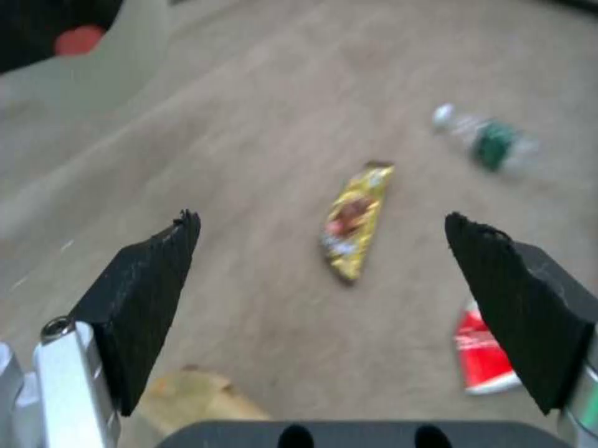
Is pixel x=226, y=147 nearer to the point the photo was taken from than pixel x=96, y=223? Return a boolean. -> false
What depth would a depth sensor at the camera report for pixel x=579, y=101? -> 76.4 centimetres
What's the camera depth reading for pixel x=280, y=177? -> 54.8 centimetres
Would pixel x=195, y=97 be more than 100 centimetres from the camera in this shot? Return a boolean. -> false
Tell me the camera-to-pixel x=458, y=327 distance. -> 41.5 centimetres
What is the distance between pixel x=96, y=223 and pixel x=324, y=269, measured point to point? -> 35.8 centimetres
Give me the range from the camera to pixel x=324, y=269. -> 45.1 centimetres
